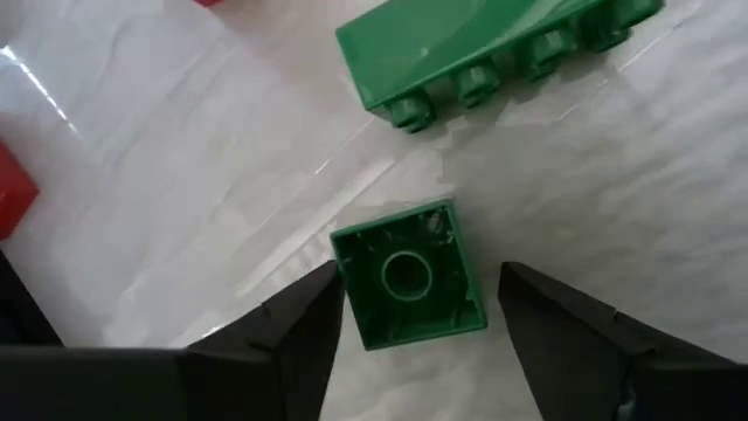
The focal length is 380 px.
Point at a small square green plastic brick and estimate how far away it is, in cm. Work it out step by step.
Location: (406, 270)
Edge pixels: (391, 216), (426, 338)
Apparent size = √((426 - 391)² + (338 - 216)²) = 127 px
Physical size ≈ 3.4 cm
Depth = focal length · physical size / apparent size = 380 · 3.4 / 127 = 10.2 cm
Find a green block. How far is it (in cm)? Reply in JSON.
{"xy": [418, 41], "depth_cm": 8.8}
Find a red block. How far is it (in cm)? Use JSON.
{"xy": [19, 191], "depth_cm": 16.0}
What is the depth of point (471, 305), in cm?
10.3
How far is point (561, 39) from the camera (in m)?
0.082
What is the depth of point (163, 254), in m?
0.152
